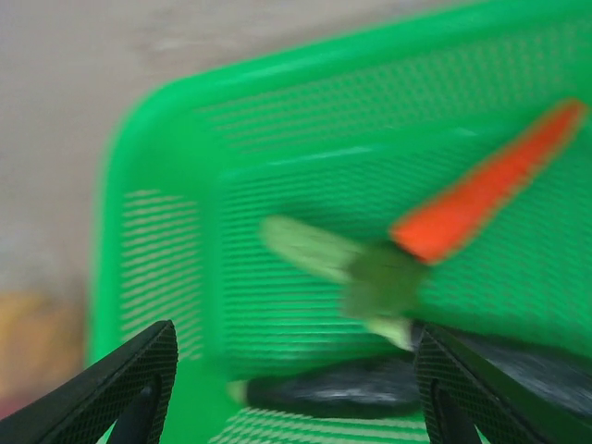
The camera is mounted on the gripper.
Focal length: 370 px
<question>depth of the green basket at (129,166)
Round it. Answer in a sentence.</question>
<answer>The distance from the camera to the green basket at (129,166) is 27 cm.</answer>
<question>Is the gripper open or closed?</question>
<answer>The gripper is open.</answer>
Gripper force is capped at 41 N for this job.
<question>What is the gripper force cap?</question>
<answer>The gripper force cap is 41 N.</answer>
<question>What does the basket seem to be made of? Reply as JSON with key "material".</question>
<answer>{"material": "plastic"}</answer>
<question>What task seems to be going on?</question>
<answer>Picking or placing vegetables</answer>
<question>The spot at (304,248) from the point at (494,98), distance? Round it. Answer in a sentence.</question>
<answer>As the crow flies, the spot at (304,248) to the point at (494,98) is 16 cm.</answer>
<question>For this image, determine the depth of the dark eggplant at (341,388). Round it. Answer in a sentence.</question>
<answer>As far as I can tell, the dark eggplant at (341,388) is 24 cm from the camera.</answer>
